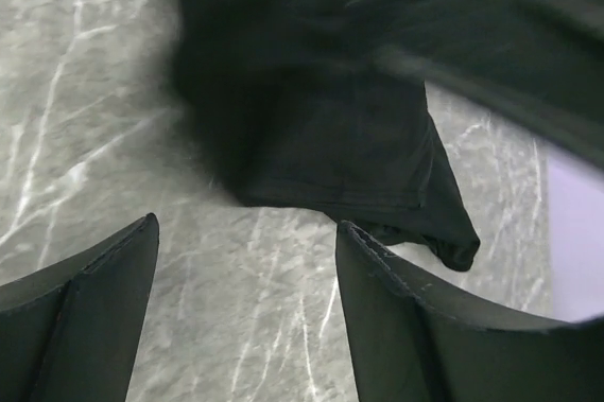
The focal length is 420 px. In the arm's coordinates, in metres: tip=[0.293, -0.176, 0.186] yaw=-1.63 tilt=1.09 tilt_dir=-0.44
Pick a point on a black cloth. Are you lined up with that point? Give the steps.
Black cloth: at (300, 127)
Where the gripper would land if lowered straight down: (113, 219)
Offset right in the picture ≈ 0.142 m
Offset up in the picture ≈ 0.078 m
Picture right, in the arm's axes = (cos(yaw), sin(yaw)) = (cos(-1.63), sin(-1.63)) = (-0.059, -0.998)
Picture up, in the arm's axes = (-sin(yaw), cos(yaw)) = (0.998, -0.059)
Move = offset right * picture right + offset up * picture up = 0.142 * (-0.059, -0.998) + 0.078 * (0.998, -0.059) = (0.069, -0.146) m
Goal = tip + move = (0.293, -0.176) + (0.069, -0.146) = (0.362, -0.322) m
Length of the move = sqrt(0.069^2 + (-0.146)^2) = 0.161 m
Lined up (within 0.02 m)? 0.161 >= 0.02, so no
